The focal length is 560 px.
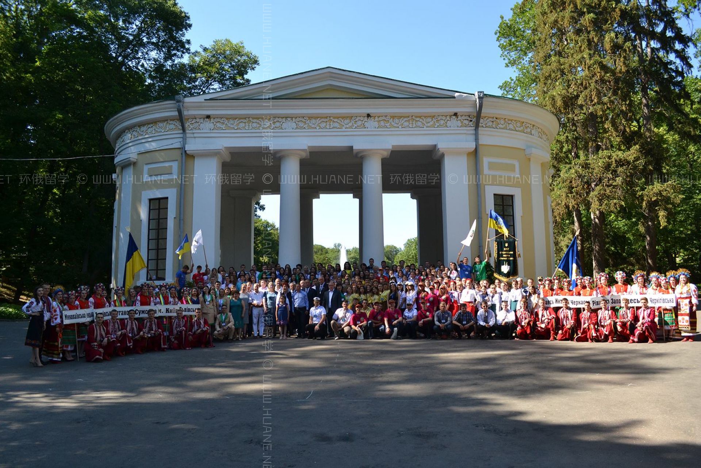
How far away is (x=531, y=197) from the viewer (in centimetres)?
2144

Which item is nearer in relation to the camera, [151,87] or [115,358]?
[115,358]

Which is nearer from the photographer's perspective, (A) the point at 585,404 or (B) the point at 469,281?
(A) the point at 585,404

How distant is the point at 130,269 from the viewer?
16.4 m

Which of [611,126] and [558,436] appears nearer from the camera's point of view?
[558,436]

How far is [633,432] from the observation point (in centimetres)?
603

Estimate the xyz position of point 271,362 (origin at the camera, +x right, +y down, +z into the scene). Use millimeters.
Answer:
(-1468, 2378, 10438)

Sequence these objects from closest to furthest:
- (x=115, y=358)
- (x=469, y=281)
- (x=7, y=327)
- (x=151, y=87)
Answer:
(x=115, y=358)
(x=469, y=281)
(x=7, y=327)
(x=151, y=87)

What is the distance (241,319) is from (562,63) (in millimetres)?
19989

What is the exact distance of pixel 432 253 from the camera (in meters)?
28.3

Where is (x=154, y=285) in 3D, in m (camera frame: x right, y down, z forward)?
(-6.07, 1.58, 17.53)

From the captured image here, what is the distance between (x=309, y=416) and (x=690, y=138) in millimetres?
26253

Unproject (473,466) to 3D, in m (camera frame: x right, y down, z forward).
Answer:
(1.11, 2.10, 5.12)

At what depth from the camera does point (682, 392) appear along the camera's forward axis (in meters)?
7.69

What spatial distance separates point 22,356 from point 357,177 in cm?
1800

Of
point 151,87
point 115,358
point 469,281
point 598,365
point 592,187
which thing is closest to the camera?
point 598,365

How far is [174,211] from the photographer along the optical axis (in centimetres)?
2089

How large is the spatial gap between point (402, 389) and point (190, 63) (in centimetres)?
3398

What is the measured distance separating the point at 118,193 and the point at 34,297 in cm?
1231

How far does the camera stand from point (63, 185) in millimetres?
31156

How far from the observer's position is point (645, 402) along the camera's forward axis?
7.21 meters

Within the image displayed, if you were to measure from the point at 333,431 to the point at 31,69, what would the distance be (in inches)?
1133

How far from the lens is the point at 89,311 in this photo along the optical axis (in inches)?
465
